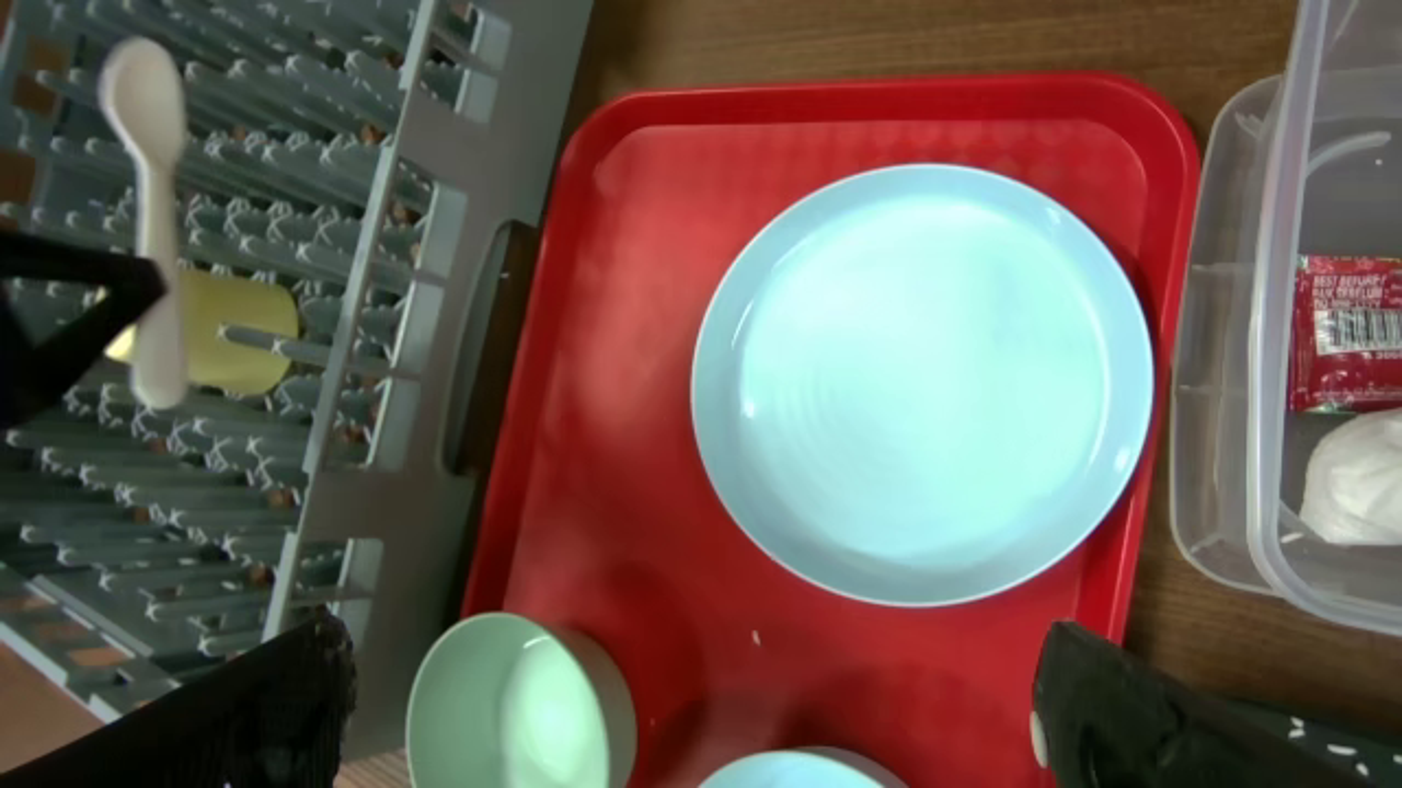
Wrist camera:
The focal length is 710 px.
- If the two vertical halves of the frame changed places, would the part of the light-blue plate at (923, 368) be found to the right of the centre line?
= no
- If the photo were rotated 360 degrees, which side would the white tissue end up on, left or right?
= right
